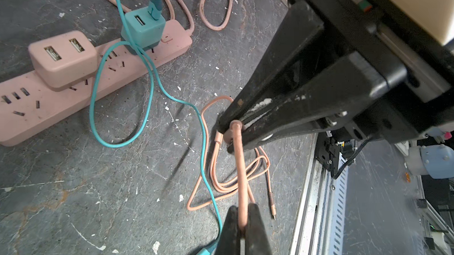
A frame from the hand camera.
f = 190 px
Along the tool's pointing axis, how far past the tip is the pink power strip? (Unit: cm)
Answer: 9.0 centimetres.
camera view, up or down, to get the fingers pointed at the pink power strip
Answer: Up.
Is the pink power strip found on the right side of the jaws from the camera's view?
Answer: No.
